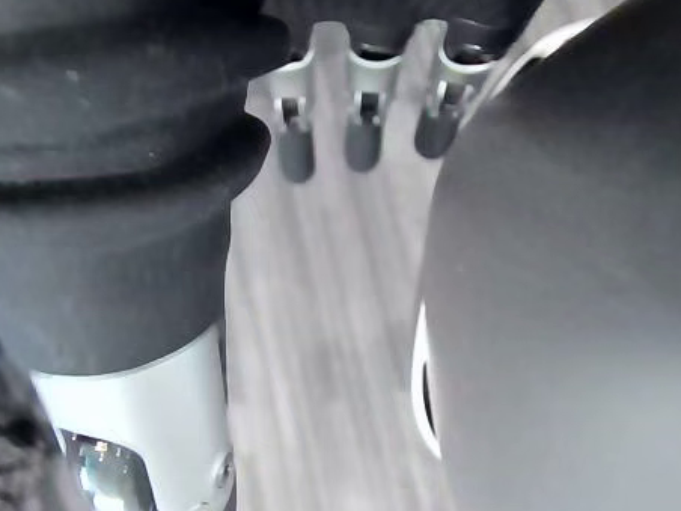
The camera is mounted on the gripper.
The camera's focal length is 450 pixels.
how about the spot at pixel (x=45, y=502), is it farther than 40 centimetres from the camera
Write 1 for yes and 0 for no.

1

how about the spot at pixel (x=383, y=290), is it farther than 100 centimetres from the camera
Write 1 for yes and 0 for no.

0

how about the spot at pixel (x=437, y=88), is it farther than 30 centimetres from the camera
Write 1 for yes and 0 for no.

0

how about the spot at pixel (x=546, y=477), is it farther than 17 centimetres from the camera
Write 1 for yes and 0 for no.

0

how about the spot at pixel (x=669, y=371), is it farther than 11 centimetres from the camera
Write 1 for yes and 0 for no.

0

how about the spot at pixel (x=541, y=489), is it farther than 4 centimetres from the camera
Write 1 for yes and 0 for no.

1

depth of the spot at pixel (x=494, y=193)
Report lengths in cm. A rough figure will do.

around 10 centimetres

